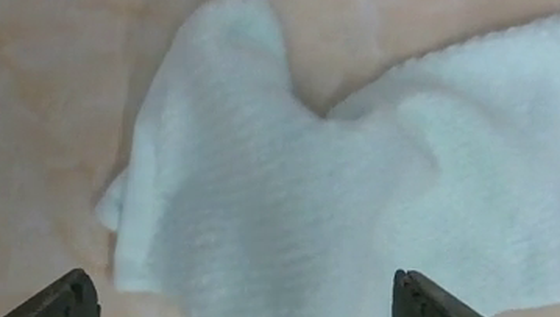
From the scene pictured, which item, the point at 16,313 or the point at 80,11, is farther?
the point at 80,11

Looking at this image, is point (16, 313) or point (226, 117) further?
point (226, 117)

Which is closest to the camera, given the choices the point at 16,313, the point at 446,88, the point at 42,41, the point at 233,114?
the point at 16,313

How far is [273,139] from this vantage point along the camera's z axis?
8.23 inches

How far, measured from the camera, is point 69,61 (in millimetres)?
240

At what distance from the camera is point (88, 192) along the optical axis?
243mm

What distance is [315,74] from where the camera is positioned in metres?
0.267

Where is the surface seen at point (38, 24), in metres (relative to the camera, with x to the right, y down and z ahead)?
(-0.085, -0.047, 0.236)

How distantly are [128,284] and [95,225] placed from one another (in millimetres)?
25

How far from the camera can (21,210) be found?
236mm

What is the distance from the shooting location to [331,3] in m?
0.268

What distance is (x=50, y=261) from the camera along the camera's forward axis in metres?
0.240

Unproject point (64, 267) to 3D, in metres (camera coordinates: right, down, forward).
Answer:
(-0.079, 0.040, 0.242)

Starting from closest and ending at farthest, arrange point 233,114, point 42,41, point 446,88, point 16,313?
point 16,313, point 233,114, point 42,41, point 446,88

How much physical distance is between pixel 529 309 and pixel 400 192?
12.2 centimetres

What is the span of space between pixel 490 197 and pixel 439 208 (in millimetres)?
23

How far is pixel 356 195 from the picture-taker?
20.7 cm

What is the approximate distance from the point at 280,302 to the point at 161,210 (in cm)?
5.5

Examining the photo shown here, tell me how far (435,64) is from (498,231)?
0.076 meters

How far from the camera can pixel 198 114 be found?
22.1 centimetres

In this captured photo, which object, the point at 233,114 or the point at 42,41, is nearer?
the point at 233,114

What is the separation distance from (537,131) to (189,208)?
159mm

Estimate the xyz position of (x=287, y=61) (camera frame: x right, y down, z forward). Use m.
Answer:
(0.003, -0.037, 0.263)
